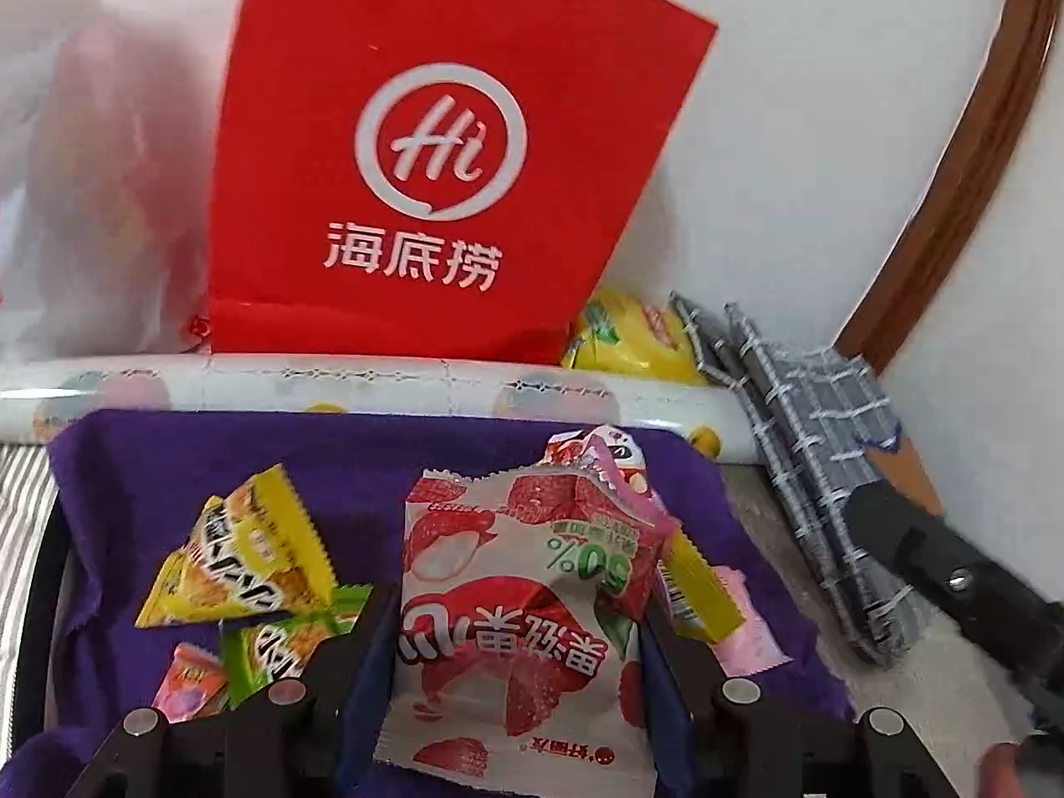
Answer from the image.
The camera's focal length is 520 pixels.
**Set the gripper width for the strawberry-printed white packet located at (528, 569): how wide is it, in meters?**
roughly 0.048 meters

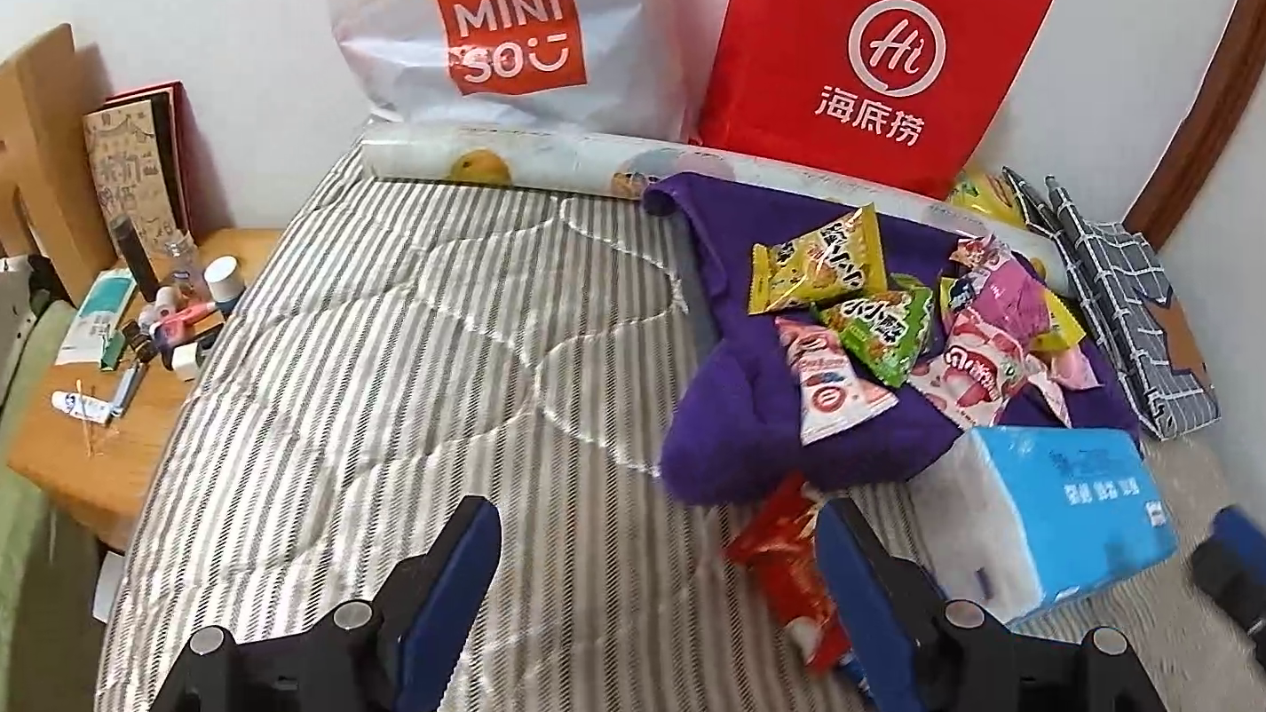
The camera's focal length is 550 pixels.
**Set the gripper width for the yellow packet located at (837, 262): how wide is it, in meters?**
roughly 0.041 meters

